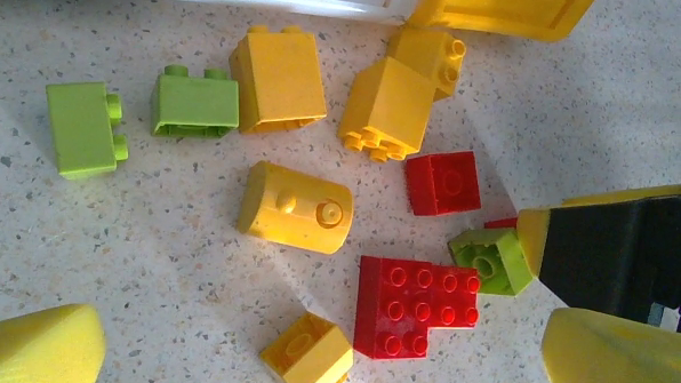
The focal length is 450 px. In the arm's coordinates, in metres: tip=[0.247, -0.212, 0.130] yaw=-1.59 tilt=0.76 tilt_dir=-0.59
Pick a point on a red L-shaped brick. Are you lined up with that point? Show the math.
Red L-shaped brick: pixel (413, 304)
Going straight down, the gripper lands at: (201, 275)
Gap right in the image ≈ 0.100 m
Gap up in the image ≈ -0.016 m
Image right, in the arm's axes = (cos(yaw), sin(yaw)) = (cos(-1.59), sin(-1.59)) = (-0.019, -1.000)
Image up, in the arm's axes = (-sin(yaw), cos(yaw)) = (1.000, -0.019)
Move = gap right × image right + gap up × image up = 0.100 × (-0.019, -1.000) + (-0.016) × (1.000, -0.019) = (-0.018, -0.100) m
Target = tip + move = (0.247, -0.212) + (-0.018, -0.100) = (0.229, -0.312) m
Length of the move = √((-0.018)² + (-0.100)²) = 0.102 m
Lined up (within 0.02 m)? 0.102 ≥ 0.02, so no
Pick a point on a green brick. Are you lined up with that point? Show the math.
Green brick: pixel (85, 127)
Going straight down, the gripper lands at: (201, 275)
Gap right in the image ≈ -0.050 m
Gap up in the image ≈ 0.056 m
Image right, in the arm's axes = (cos(yaw), sin(yaw)) = (cos(-1.59), sin(-1.59)) = (-0.019, -1.000)
Image up, in the arm's axes = (-sin(yaw), cos(yaw)) = (1.000, -0.019)
Move = gap right × image right + gap up × image up = -0.050 × (-0.019, -1.000) + 0.056 × (1.000, -0.019) = (0.057, 0.049) m
Target = tip + move = (0.247, -0.212) + (0.057, 0.049) = (0.304, -0.163) m
Length of the move = √(0.057² + 0.049²) = 0.075 m
Lined up (within 0.02 m)? 0.075 ≥ 0.02, so no
